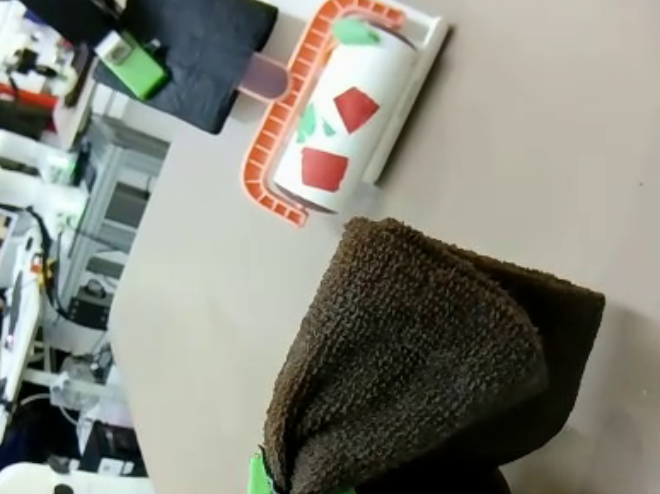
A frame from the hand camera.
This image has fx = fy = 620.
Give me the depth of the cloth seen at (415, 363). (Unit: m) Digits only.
0.127
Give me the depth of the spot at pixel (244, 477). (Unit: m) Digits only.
0.393
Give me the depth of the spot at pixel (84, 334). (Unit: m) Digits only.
2.181
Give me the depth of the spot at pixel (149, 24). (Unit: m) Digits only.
0.355
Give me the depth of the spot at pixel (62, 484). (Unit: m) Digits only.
0.612
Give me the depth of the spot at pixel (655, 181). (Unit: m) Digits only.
0.216
